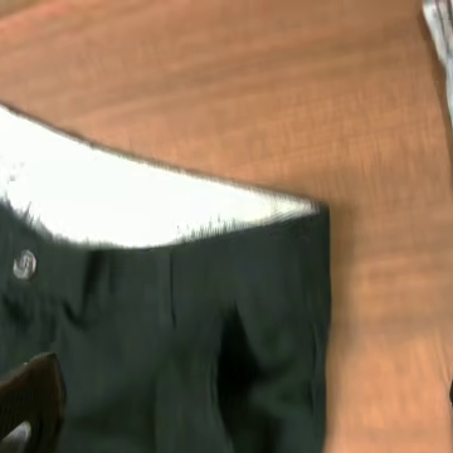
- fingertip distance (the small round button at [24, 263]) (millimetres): 259
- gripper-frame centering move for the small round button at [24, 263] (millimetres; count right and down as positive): [-174, 74]
